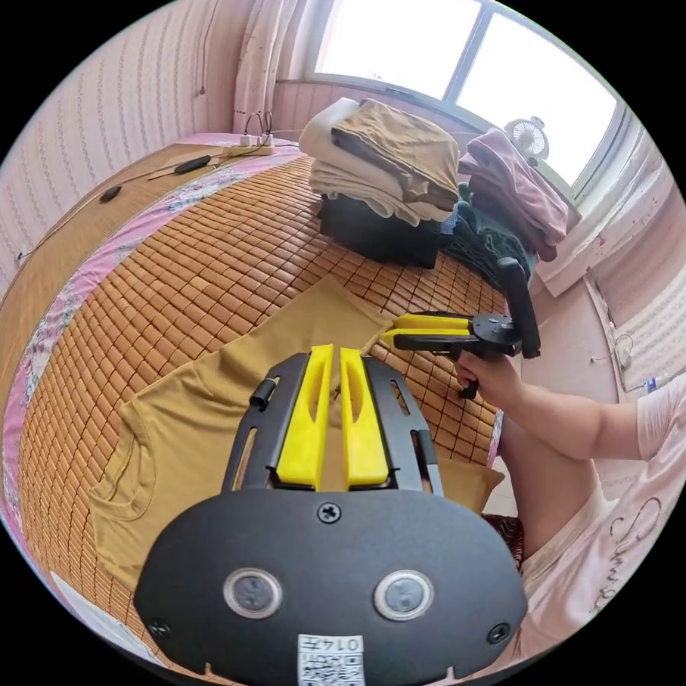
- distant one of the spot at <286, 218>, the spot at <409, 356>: The spot at <286, 218>
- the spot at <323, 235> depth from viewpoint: 42 cm
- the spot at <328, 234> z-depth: 40 cm
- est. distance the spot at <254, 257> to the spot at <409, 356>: 32 cm
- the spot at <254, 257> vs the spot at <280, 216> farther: The spot at <280, 216>
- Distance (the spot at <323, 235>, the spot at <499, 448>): 57 cm
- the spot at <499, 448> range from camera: 33 cm
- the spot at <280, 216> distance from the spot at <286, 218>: 2 cm
